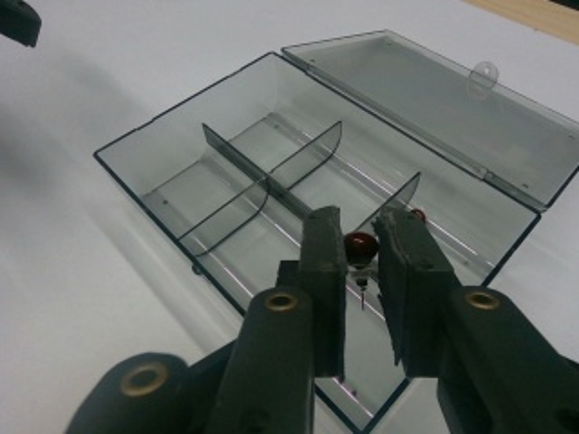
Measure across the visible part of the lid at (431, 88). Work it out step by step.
Physical size ~ 20.3 cm
Edge pixels: (348, 37), (573, 176)
Size in the image = sqrt((573 - 348)**2 + (176 - 37)**2) = 264 px
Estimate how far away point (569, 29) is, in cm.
37.1
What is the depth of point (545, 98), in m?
0.28
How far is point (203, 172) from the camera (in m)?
0.25
